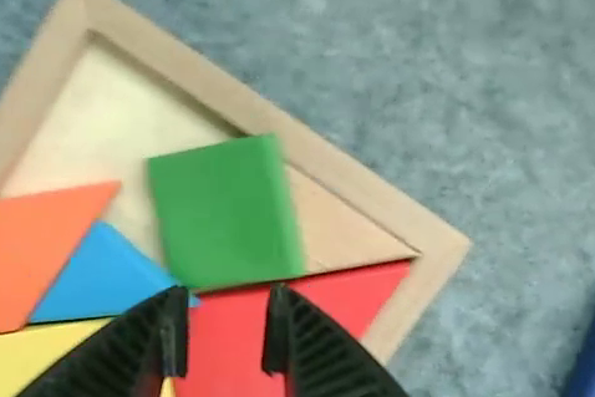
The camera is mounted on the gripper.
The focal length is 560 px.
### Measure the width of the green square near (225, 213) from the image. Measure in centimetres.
approx. 3.5 cm

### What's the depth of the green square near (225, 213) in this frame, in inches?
approx. 5.5 in

